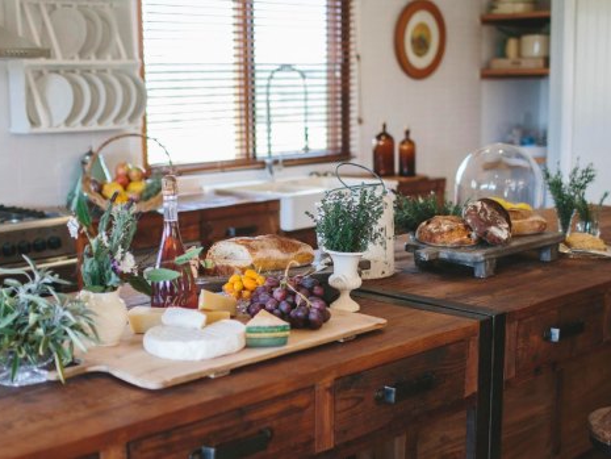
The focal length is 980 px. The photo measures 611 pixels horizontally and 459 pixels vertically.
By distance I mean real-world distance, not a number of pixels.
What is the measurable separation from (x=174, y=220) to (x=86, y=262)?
0.99ft

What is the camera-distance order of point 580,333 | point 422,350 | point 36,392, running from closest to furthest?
point 36,392 < point 422,350 < point 580,333

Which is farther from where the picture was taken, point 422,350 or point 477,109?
point 477,109

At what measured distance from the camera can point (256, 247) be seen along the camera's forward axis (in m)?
2.91

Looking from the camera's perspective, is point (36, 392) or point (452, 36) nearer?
point (36, 392)

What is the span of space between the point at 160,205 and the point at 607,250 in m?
2.33

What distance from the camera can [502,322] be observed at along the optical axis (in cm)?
265

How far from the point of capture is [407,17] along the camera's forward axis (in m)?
7.09

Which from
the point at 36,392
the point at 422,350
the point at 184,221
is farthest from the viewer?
the point at 184,221

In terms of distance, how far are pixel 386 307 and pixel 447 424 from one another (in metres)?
0.55

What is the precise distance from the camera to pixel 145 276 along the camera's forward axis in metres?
2.40

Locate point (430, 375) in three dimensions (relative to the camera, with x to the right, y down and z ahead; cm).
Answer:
(31, 36, 243)

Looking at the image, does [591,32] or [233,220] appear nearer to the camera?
[233,220]

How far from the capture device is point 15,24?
493 centimetres

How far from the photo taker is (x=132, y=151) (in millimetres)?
5610

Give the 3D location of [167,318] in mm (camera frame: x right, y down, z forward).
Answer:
(-322, 208, 2276)

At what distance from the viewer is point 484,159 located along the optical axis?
3994mm

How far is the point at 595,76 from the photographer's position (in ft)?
22.7

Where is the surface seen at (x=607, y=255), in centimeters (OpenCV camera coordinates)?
(106, 9, 343)

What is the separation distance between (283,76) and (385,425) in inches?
176

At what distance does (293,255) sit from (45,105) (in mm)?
2549

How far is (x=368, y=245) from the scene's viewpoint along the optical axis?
9.87 feet

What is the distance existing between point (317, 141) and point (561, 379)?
141 inches
